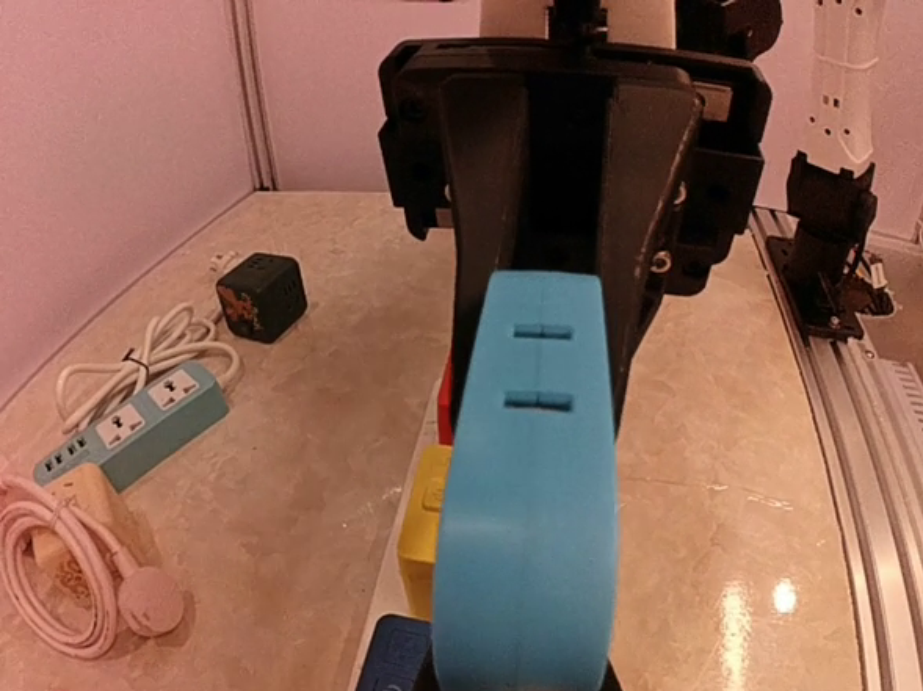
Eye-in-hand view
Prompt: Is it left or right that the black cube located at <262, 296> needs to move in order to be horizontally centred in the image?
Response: Right.

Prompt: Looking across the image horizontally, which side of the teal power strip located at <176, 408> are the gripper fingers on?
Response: Right.

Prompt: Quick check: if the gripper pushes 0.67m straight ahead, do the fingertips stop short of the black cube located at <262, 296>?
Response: No.

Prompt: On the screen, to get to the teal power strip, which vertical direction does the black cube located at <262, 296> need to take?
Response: Down.

